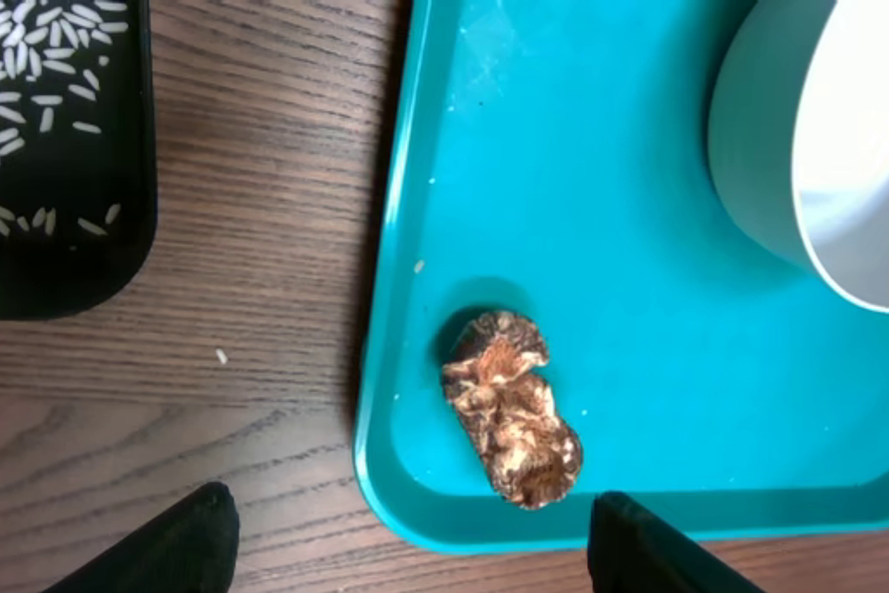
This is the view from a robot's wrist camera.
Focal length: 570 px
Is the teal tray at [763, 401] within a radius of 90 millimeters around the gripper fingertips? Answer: No
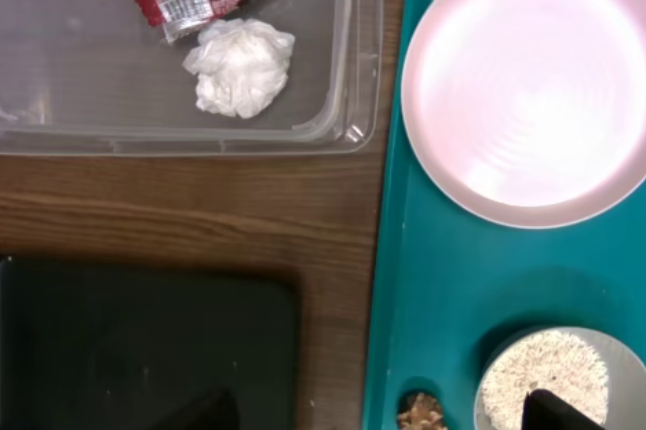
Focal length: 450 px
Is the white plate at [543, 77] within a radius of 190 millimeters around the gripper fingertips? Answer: No
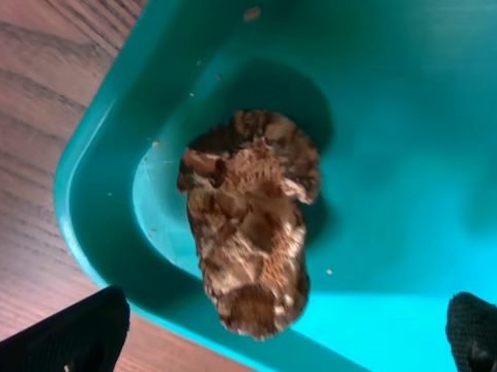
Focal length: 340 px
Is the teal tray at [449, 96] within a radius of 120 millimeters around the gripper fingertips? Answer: Yes
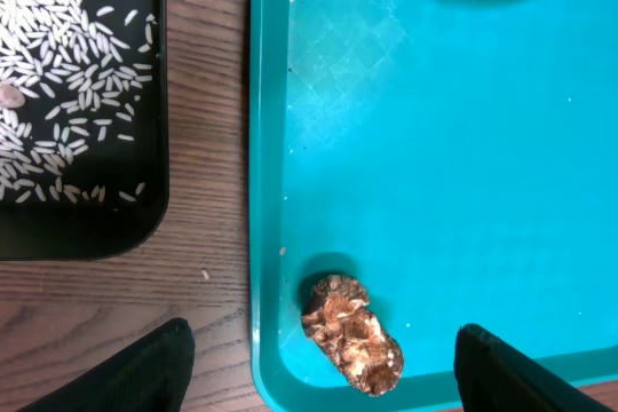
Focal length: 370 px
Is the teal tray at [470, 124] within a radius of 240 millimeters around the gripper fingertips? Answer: Yes
